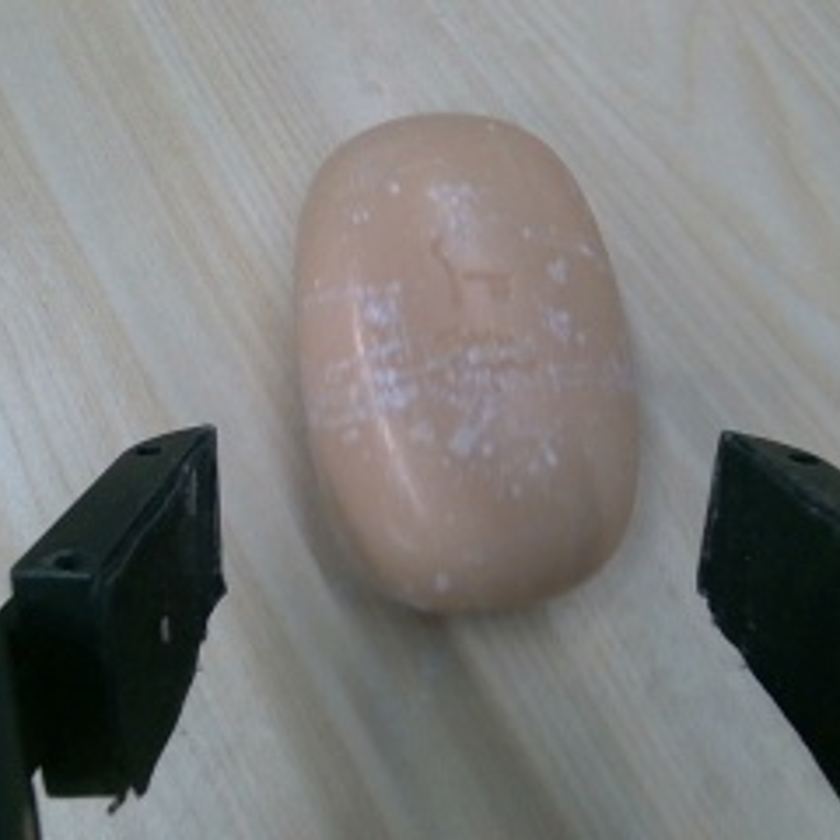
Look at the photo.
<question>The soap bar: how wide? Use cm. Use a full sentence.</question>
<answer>From the image, the width of the soap bar is estimated at 6 centimeters.</answer>
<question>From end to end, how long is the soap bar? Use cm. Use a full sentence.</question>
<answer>The object referred to as the soap bar is roughly 9 centimeters long.</answer>
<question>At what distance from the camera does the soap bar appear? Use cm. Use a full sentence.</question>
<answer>In this image, the depth of the soap bar is roughly 13 centimeters.</answer>
